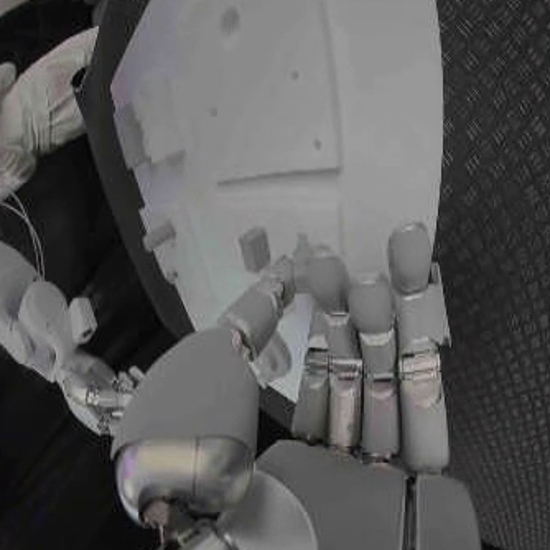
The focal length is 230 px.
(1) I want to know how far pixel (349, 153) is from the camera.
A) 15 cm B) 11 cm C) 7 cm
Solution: B
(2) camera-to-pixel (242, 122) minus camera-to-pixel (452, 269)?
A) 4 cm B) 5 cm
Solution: A
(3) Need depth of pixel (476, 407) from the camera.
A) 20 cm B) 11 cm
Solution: B
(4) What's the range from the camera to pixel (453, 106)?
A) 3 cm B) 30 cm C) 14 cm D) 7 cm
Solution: D
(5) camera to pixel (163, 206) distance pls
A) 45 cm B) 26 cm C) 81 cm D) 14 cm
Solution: B
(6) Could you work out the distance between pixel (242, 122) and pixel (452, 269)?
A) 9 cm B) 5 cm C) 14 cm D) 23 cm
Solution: C
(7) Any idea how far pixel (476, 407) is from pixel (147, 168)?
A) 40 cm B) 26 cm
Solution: A
